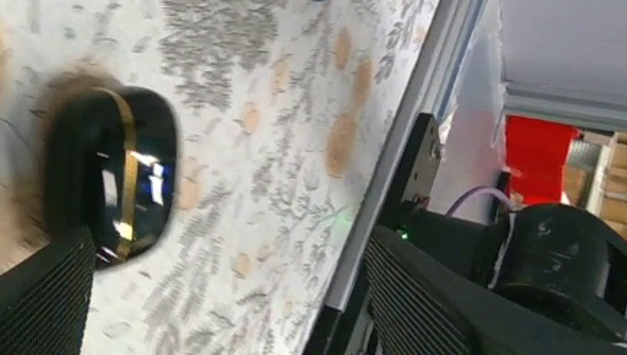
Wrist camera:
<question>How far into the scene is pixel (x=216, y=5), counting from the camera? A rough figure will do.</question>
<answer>225 mm</answer>
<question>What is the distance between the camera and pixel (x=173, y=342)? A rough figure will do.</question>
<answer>248 mm</answer>
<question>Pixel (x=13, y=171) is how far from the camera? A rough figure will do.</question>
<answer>159 mm</answer>
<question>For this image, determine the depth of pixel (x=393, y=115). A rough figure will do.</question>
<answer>433 mm</answer>
